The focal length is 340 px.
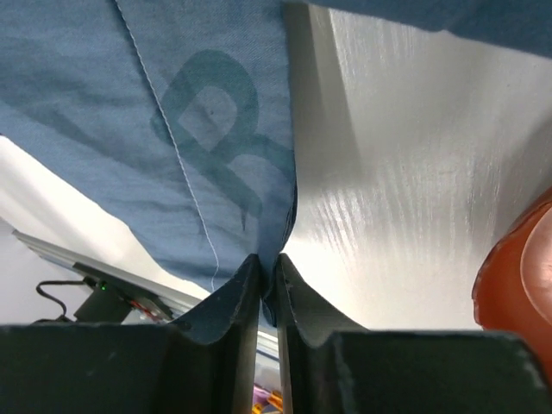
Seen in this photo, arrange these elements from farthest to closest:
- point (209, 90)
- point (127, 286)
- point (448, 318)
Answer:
point (127, 286)
point (448, 318)
point (209, 90)

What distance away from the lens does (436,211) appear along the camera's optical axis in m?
0.113

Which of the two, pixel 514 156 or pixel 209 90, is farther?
pixel 209 90

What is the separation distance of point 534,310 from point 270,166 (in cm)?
11.0

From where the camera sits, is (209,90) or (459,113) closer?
(459,113)

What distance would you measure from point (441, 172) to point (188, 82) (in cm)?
8.6

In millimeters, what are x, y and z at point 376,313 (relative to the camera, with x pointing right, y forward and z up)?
(58, 195, -60)

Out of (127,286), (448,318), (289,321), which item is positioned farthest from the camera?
(127,286)

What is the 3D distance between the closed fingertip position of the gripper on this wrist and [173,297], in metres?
0.303

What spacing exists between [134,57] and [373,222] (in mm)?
106

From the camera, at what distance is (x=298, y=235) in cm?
16.7

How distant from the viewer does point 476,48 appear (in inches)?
2.84

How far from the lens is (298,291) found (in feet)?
0.319

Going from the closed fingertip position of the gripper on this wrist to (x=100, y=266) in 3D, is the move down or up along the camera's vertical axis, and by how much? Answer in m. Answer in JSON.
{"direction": "down", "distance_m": 0.060}

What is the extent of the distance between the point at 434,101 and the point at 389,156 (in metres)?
0.023

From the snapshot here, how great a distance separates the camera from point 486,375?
0.031 meters

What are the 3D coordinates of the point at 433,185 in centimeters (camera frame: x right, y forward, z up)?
(4.9, 10.5, 0.8)

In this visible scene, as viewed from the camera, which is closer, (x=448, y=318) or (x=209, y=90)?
(x=209, y=90)

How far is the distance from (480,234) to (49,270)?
83.3 cm

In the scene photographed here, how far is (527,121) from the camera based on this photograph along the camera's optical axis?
78mm

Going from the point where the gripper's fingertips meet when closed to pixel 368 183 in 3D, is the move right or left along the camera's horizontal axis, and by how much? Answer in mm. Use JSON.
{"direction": "right", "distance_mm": 36}

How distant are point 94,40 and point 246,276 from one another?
0.316 ft

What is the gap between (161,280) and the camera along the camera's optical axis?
382 mm

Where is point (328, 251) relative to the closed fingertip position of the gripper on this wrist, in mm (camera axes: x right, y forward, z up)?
(29, 17, 0)

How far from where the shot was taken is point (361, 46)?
83mm

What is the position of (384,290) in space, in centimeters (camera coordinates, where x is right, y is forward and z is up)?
(5.5, 17.1, -4.1)

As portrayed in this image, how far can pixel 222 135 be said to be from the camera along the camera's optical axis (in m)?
0.124
